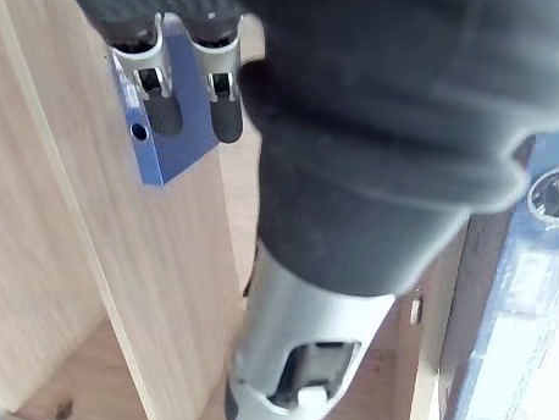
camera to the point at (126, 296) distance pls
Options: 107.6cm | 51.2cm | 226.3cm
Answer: 51.2cm
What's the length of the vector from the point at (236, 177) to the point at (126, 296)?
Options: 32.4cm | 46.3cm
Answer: 32.4cm
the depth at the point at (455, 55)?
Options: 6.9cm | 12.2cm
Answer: 6.9cm
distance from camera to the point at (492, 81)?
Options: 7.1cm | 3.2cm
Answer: 7.1cm
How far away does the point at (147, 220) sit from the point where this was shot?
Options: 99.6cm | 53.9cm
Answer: 53.9cm
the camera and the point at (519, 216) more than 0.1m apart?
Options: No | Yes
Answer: Yes
